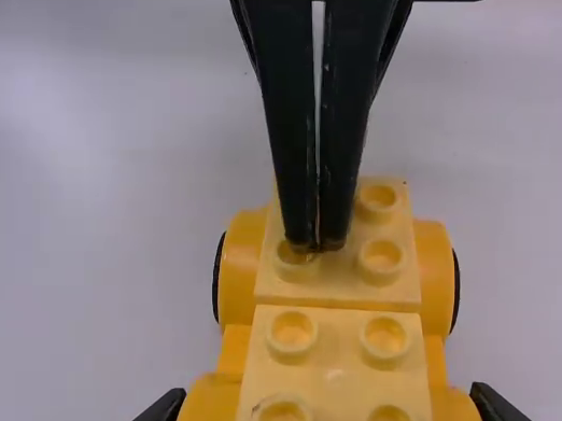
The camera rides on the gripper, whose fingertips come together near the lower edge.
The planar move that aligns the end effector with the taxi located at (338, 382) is 0.1cm to the right and 2.4cm up.
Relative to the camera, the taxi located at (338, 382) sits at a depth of 6.9cm.
